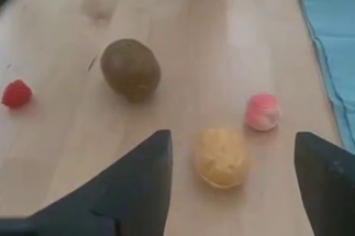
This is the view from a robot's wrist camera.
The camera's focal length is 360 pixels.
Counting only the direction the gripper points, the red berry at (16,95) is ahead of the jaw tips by 21.5 centimetres.
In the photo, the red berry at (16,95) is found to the left of the gripper.
